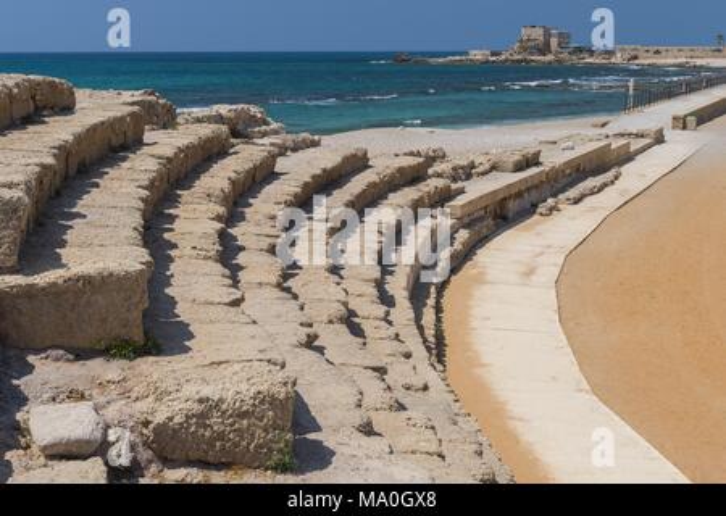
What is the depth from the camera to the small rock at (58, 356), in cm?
557.2
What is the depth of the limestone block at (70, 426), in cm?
452.3
